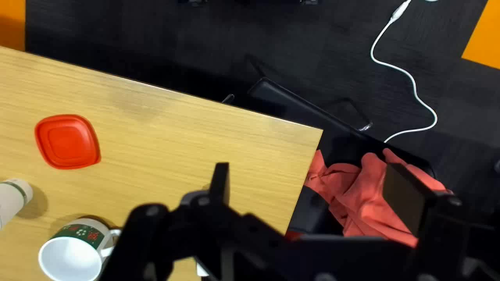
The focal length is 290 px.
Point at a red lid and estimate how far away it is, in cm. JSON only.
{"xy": [65, 134], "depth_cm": 57.4}
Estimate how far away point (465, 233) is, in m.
0.089
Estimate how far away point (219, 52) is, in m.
1.274
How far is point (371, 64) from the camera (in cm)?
130.4
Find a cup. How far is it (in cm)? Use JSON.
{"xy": [73, 254], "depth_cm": 60.7}
